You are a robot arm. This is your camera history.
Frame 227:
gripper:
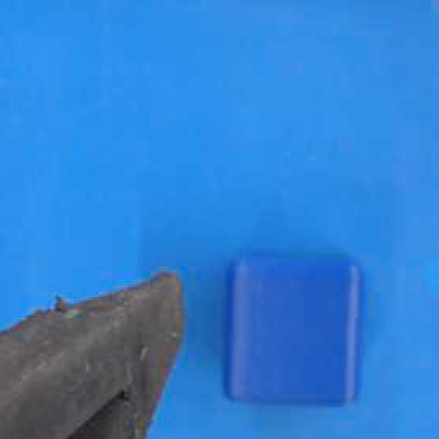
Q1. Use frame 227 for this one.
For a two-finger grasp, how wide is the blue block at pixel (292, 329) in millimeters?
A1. 38 mm

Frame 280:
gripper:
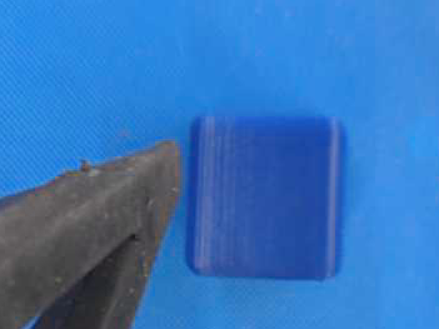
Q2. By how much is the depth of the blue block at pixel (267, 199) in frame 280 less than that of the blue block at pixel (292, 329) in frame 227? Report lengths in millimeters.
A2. 88 mm

